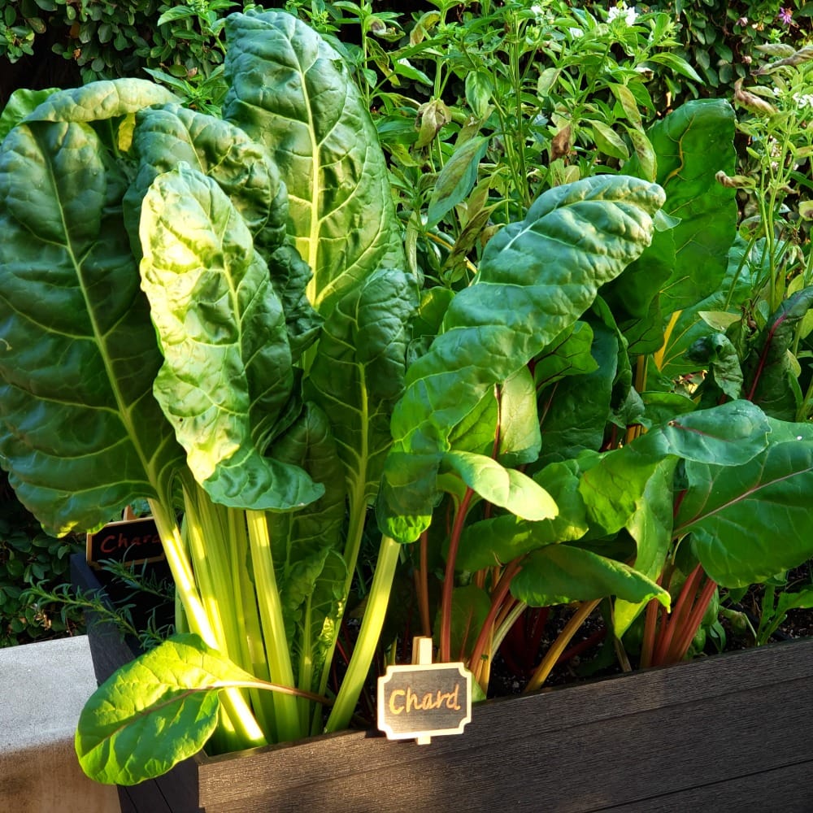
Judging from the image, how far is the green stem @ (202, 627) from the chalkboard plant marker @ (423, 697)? approximately 168 mm
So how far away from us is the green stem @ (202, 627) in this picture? approximately 1051 mm
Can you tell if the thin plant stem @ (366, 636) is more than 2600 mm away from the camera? no
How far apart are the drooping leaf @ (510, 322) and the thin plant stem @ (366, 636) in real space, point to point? approximately 277 mm
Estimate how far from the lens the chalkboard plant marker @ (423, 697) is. approximately 1024 mm
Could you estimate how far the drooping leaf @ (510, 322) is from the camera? approximately 948 mm
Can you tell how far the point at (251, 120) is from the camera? approximately 1072 mm
